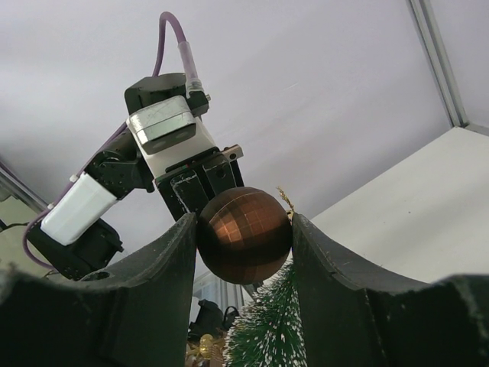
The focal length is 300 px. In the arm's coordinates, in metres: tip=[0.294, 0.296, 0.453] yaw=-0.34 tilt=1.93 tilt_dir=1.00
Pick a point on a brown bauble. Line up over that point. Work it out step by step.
Brown bauble: pixel (243, 225)
Spot straight below the gripper: (245, 219)
Error right in the image ≈ 0.003 m
Error up in the image ≈ -0.015 m
Image right, in the arm's axes = (cos(yaw), sin(yaw)) = (cos(-0.34), sin(-0.34)) = (0.943, -0.333)
Image up, in the arm's axes = (-sin(yaw), cos(yaw)) = (0.333, 0.943)
Move = error right × image right + error up × image up = 0.003 × (0.943, -0.333) + (-0.015) × (0.333, 0.943) = (-0.002, -0.015) m
Target = tip + move = (0.294, 0.296) + (-0.002, -0.015) = (0.292, 0.281) m
Length of the move = √((-0.002)² + (-0.015)²) = 0.015 m
Lined up before the move (within 0.02 m)? 0.015 < 0.02, so yes
